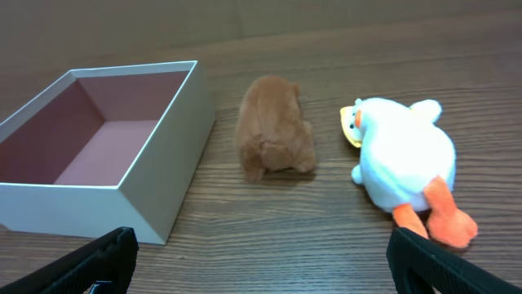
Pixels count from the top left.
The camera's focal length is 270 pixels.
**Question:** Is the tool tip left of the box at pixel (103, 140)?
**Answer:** no

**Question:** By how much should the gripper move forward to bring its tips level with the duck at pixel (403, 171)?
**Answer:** 11.0 centimeters

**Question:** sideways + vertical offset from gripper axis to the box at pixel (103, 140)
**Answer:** left: 23.0 centimeters / down: 8.2 centimeters

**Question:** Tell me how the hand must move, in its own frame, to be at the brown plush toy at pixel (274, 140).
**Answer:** right: 1.4 centimeters / down: 3.0 centimeters / forward: 16.4 centimeters

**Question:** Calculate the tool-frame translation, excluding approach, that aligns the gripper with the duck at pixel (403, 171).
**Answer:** right: 11.4 centimeters / down: 3.3 centimeters

